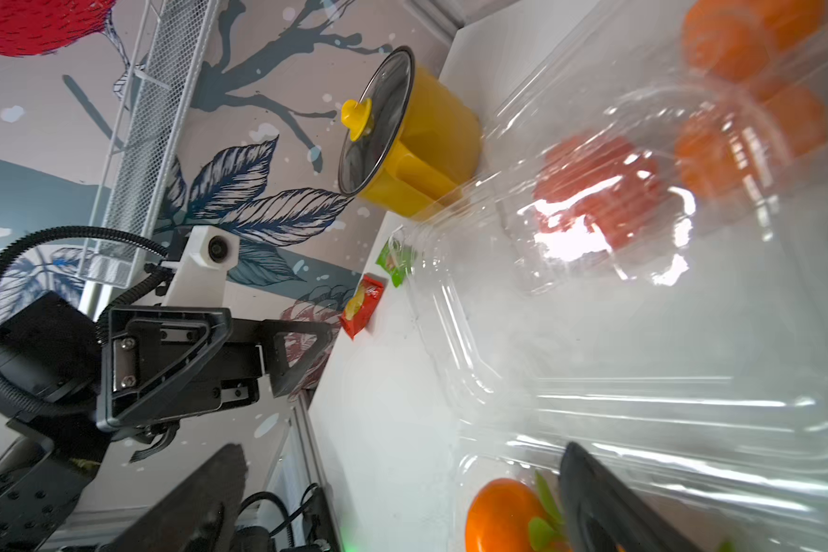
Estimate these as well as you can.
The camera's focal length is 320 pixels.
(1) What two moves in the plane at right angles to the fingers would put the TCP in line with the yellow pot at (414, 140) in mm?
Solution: right: 11, up: 62
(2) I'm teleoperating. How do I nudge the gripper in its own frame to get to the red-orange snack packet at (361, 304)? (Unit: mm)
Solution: left: 67, down: 172, forward: 371
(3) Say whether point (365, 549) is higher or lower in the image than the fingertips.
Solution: lower
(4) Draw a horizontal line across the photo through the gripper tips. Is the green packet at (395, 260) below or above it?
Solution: above
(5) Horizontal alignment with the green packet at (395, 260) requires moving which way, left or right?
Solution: left
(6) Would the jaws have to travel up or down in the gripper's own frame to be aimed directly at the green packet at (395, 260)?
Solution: down
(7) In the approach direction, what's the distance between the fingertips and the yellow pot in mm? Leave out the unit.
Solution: 288
